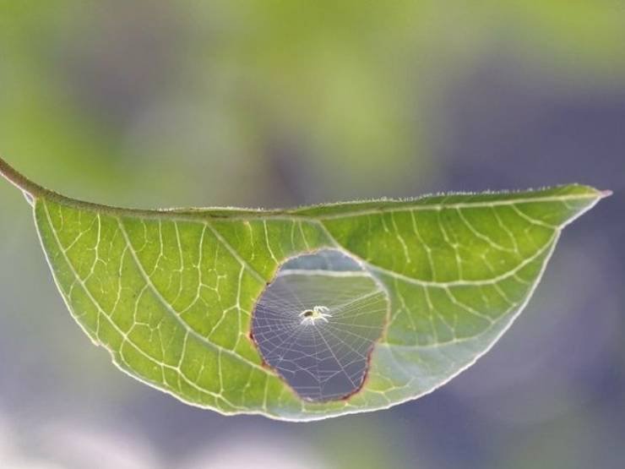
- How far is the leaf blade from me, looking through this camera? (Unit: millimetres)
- It's 159 millimeters away.
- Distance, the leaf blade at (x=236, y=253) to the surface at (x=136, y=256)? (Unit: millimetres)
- I'd say 14 millimeters.
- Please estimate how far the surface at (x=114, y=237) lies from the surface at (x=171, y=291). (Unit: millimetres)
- The distance is about 11 millimeters.
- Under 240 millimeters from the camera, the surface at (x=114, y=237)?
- yes
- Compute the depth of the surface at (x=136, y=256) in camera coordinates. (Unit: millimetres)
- I'd estimate 162 millimeters.
